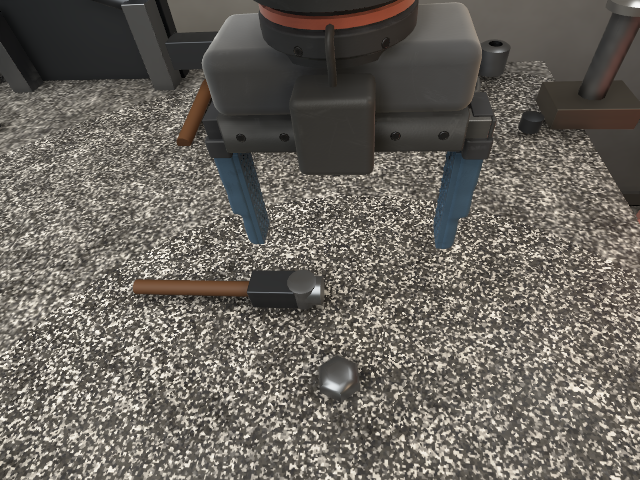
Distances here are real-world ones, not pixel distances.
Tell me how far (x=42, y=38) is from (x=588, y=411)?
1.22 m

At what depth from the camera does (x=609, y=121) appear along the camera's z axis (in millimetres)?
692

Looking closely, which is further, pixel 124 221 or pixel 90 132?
pixel 90 132

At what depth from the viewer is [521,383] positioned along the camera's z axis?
0.42 m

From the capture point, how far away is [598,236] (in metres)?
0.55

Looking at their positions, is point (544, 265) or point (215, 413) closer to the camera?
point (215, 413)

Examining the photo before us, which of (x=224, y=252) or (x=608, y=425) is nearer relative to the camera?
(x=608, y=425)

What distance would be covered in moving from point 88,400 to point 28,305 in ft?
0.61

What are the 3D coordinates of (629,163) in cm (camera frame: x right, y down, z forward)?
(114.7, -28.4, 148.0)

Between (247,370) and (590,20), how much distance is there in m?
1.35

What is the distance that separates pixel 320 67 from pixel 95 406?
0.45 m

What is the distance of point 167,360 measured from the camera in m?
0.47

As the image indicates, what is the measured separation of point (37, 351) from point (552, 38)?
4.767ft

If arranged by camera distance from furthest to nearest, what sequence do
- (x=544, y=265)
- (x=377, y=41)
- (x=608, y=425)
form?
(x=544, y=265), (x=608, y=425), (x=377, y=41)

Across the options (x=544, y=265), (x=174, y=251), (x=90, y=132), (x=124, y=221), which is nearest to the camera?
(x=544, y=265)

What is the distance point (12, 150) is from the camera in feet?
2.61

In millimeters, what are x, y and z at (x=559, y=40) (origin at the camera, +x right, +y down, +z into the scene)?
(714, -595, 1191)

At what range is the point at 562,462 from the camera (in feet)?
1.22

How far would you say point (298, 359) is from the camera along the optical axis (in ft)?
1.51

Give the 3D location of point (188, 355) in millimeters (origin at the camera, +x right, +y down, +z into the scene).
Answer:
(-156, 137, 472)

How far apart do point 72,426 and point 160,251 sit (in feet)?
0.80

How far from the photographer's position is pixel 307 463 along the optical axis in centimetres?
38.7

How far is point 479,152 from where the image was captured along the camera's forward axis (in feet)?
0.62
